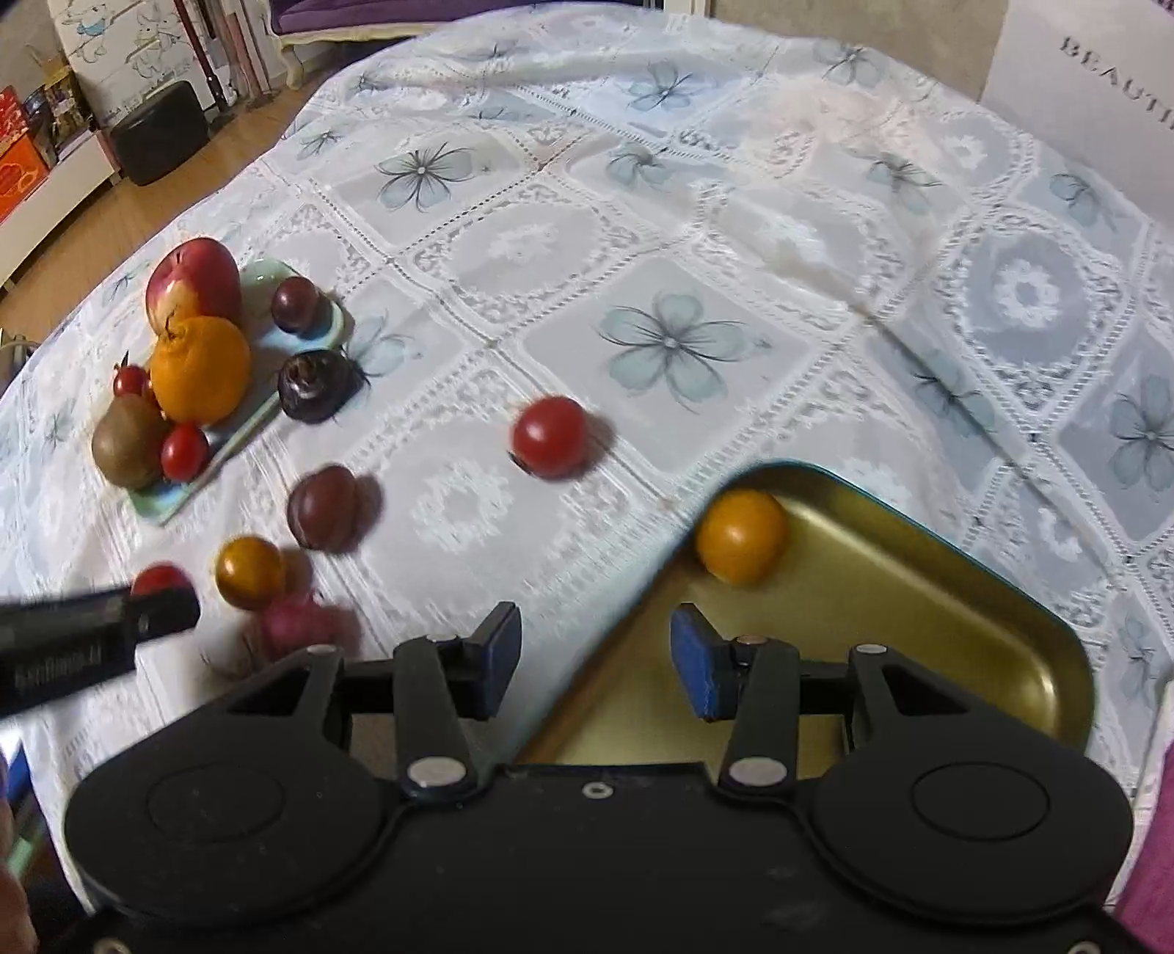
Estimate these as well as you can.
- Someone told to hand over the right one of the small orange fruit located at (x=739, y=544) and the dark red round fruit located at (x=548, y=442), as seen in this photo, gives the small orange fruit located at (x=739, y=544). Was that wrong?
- no
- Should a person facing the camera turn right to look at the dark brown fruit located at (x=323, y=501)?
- yes
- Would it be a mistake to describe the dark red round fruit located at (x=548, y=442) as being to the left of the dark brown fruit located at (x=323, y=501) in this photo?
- yes
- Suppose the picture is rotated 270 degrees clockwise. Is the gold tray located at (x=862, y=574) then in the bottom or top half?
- top
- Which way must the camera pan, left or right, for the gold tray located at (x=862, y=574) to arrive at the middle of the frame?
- right
